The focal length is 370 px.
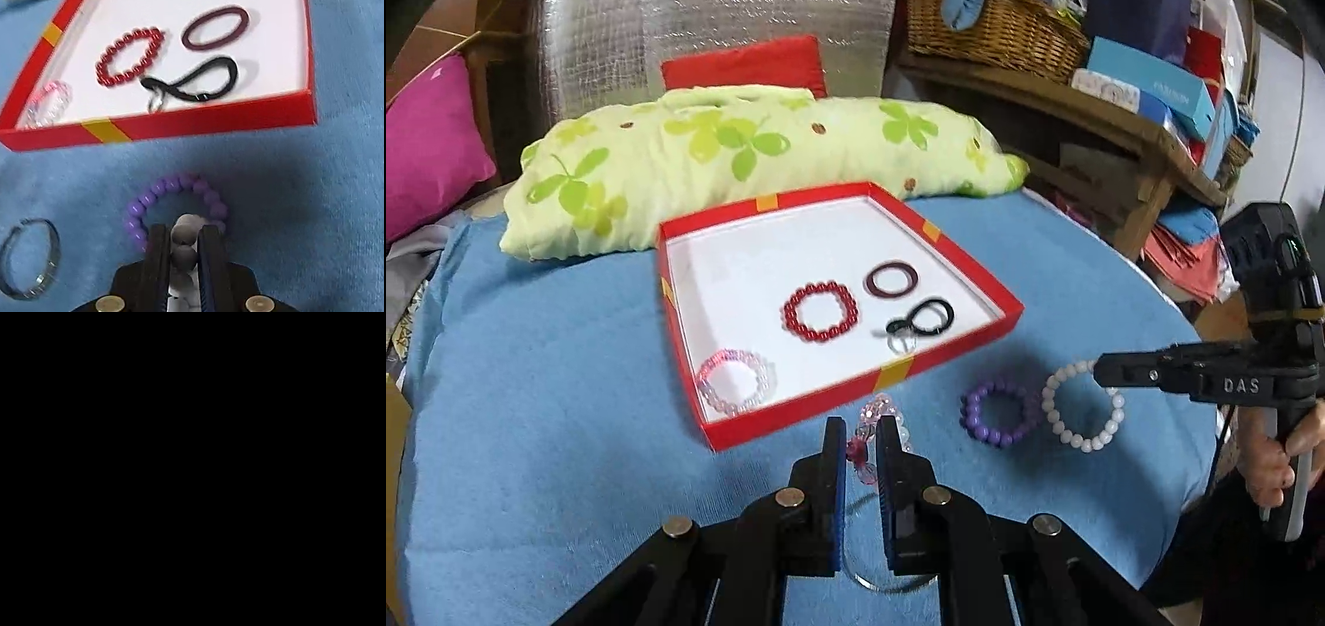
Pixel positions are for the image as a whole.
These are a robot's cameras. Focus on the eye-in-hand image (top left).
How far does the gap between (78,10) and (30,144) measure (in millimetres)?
202

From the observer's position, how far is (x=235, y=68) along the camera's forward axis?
23.5 centimetres

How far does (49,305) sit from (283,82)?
0.681 feet

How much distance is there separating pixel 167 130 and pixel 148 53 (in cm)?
8.6

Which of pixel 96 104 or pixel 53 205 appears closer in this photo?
pixel 53 205

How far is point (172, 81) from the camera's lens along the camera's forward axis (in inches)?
10.47

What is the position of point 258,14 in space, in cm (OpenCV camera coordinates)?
(5.3, -11.0, 26.8)

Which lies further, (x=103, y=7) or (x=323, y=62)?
(x=103, y=7)

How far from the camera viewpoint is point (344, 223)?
6.61 inches

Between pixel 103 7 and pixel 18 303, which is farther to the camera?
pixel 103 7

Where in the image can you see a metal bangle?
[28,257]

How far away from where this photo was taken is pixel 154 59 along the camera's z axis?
28.9 centimetres

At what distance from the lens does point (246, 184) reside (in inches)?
7.94

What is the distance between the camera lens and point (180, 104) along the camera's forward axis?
25.0cm

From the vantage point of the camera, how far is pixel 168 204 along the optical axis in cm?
21.3

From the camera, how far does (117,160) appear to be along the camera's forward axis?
25.0 centimetres

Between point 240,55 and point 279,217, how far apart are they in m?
0.125

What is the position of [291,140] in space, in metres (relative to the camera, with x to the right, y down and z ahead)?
(0.058, -0.009, 0.206)
